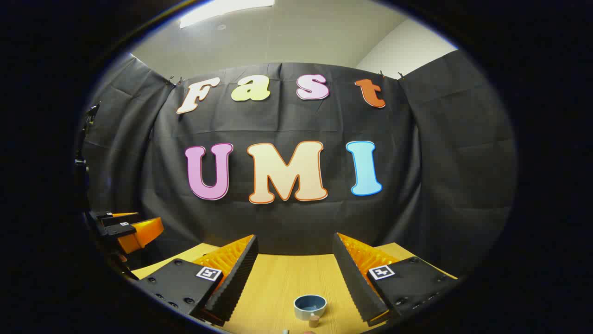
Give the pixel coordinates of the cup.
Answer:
[310,307]

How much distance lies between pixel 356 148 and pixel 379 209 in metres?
0.378

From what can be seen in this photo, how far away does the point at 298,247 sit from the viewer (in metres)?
0.641

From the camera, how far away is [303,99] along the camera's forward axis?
0.735 metres

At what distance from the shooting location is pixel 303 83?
0.752 m

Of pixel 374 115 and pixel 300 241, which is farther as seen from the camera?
pixel 374 115

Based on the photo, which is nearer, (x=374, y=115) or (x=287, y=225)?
(x=287, y=225)

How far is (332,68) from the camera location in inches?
30.87

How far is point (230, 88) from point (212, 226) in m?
0.886

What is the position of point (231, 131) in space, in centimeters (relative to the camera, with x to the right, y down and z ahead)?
(-32.6, -22.2, 66.0)

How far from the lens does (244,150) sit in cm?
66.5

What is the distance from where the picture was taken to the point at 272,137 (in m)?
0.688

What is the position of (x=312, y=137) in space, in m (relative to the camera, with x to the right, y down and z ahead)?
(0.073, -0.186, 0.696)

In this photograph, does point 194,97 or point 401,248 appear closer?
point 401,248

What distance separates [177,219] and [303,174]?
73.6 centimetres

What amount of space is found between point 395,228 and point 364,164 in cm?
46.8

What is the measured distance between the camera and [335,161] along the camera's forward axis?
684 mm

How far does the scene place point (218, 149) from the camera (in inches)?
25.16
